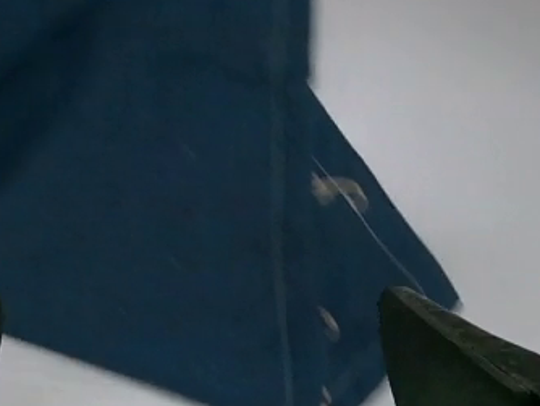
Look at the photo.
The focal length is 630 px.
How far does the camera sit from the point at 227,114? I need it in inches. 12.4 in
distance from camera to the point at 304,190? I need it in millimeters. 332 mm
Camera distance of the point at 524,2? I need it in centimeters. 40.0 cm
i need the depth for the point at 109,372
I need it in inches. 11.3 in
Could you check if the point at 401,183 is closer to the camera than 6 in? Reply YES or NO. NO
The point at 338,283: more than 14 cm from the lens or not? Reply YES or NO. YES
